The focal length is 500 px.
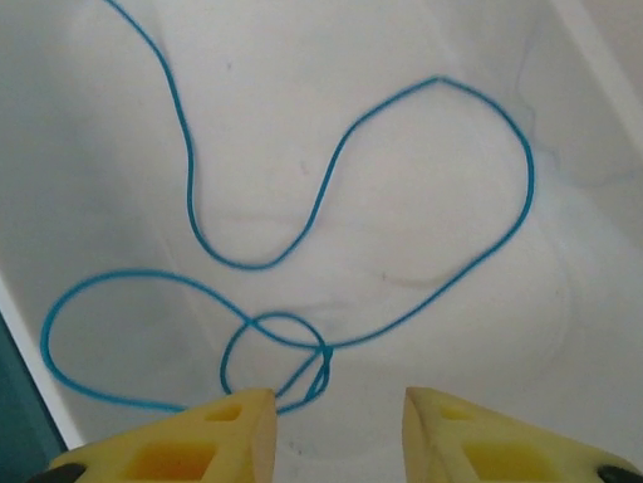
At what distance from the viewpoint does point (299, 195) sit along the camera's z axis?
0.180m

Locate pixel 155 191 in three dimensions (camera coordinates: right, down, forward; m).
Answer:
(-0.064, -0.019, 0.192)

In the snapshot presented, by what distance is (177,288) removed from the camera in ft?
0.627

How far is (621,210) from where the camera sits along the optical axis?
0.409 feet

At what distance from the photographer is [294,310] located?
0.182 m

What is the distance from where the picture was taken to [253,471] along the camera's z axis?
7.4 centimetres

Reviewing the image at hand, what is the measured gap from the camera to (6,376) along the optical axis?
0.702 ft

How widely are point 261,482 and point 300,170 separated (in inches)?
4.63

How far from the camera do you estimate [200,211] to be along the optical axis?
0.619 ft

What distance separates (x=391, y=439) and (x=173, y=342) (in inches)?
3.45

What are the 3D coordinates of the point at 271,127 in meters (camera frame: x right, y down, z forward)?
(-0.018, -0.042, 0.181)

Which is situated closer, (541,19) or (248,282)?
(541,19)

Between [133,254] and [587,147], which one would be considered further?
[133,254]

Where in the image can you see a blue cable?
(334, 160)

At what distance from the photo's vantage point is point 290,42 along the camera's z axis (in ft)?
0.584

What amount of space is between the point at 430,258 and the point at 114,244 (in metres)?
0.115

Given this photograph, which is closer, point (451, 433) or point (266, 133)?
point (451, 433)

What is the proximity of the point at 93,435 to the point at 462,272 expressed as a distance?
0.124 metres
